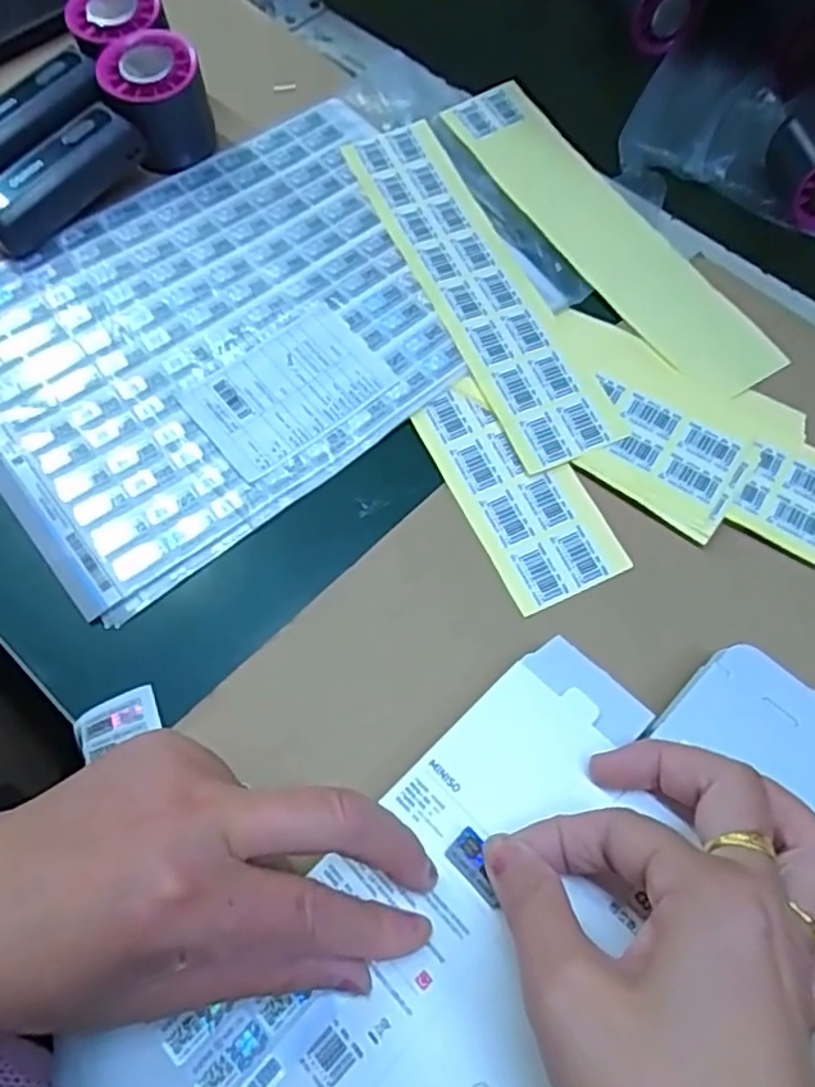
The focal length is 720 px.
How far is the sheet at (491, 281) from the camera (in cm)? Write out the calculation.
Endpoints: (387, 131), (578, 456)
Physical size ≈ 21.9 cm
Size in the image = sqrt((578 - 387)^2 + (456 - 131)^2) = 377 px
Distance = focal length * physical size / size in the image = 720 * 21.9 / 377 = 41.8 cm
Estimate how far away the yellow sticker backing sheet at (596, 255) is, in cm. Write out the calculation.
Endpoints: (465, 100), (752, 387)
Physical size ≈ 24.3 cm
Size in the image = sqrt((752 - 465)^2 + (387 - 100)^2) = 406 px
Distance = focal length * physical size / size in the image = 720 * 24.3 / 406 = 43.1 cm
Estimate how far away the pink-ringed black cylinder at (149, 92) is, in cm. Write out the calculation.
Endpoints: (135, 32), (185, 169)
Physical size ≈ 8.8 cm
Size in the image = sqrt((185 - 135)^2 + (169 - 32)^2) = 146 px
Distance = focal length * physical size / size in the image = 720 * 8.8 / 146 = 43.4 cm
